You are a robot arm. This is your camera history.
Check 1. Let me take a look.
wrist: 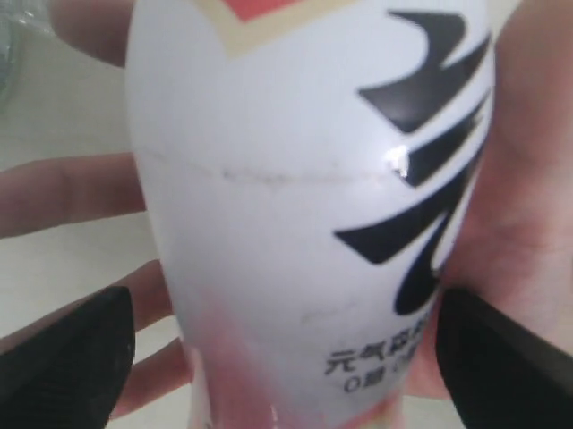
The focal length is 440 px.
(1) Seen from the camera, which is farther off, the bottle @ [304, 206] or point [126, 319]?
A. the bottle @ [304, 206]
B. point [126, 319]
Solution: B
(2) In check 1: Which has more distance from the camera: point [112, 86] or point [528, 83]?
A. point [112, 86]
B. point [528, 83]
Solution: A
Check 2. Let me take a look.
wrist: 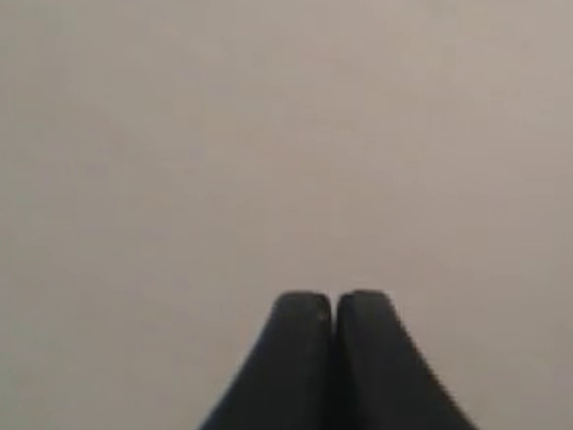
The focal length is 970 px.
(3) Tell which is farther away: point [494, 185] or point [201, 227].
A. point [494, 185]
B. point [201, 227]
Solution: A
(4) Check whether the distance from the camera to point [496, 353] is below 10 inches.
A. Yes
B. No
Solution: B
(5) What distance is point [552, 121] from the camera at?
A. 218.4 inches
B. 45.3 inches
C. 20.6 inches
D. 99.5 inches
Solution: C
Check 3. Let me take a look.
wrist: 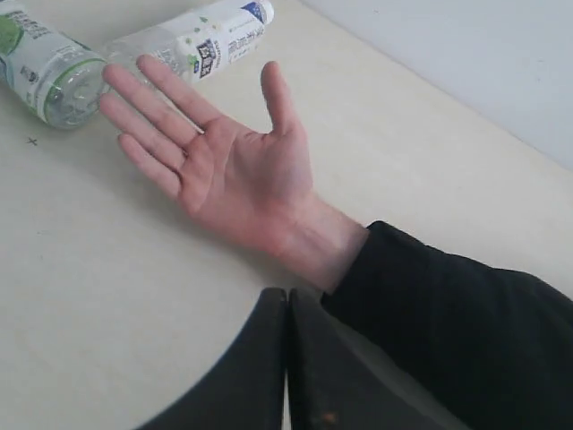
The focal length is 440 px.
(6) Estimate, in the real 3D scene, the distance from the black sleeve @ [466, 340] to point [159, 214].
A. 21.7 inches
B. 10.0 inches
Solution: B
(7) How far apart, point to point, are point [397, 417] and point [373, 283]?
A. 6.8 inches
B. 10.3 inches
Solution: B
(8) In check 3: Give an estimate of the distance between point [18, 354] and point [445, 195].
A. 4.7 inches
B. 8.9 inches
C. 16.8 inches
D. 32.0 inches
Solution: C
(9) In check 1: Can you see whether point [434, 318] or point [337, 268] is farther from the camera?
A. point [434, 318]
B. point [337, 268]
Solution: A
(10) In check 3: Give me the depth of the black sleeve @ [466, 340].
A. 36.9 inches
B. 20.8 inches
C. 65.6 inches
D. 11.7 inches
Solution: D
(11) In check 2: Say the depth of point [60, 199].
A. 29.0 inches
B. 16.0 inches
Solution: B
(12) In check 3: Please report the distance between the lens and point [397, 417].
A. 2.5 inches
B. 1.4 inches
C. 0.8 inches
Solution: A
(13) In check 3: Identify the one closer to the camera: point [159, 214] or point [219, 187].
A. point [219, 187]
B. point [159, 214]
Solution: A
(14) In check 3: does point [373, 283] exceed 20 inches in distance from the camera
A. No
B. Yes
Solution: A
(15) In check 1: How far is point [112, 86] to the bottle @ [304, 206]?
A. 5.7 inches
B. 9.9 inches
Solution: A
